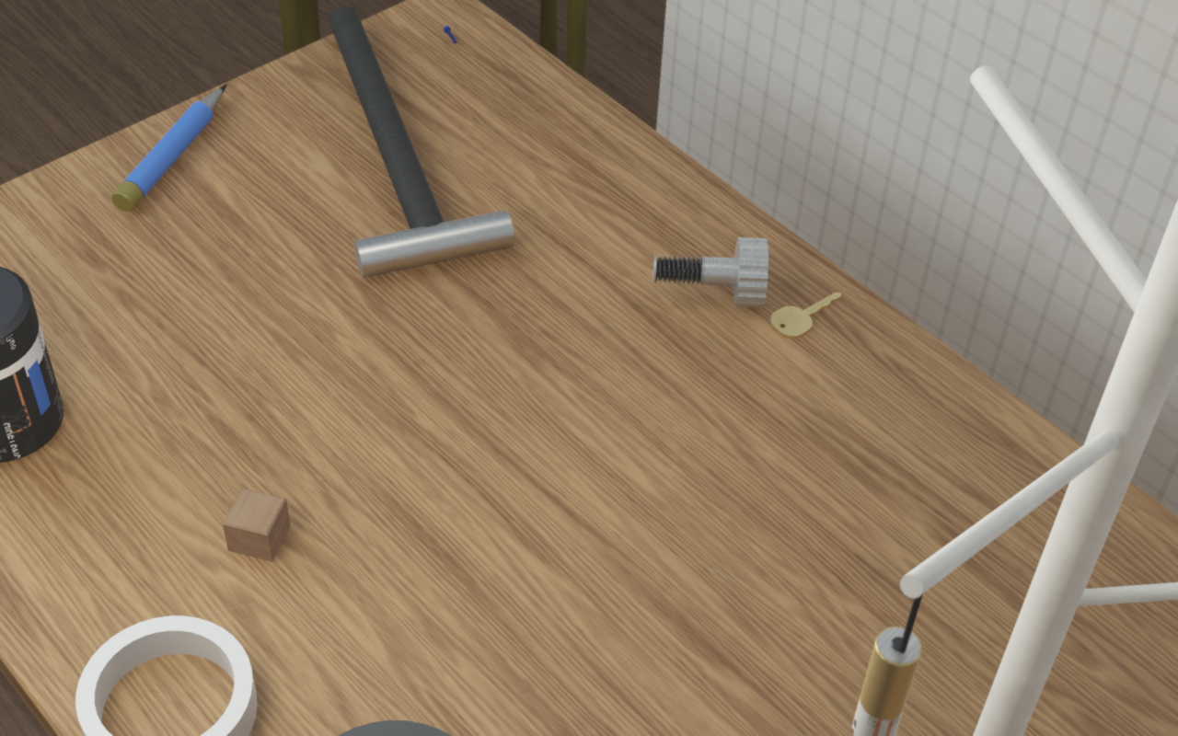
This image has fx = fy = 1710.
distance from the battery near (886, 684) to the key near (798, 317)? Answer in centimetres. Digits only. 67.0
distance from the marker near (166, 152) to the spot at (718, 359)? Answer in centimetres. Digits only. 44.0
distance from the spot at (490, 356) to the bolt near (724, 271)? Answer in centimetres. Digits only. 17.1
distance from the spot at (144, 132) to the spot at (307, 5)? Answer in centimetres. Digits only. 142.8
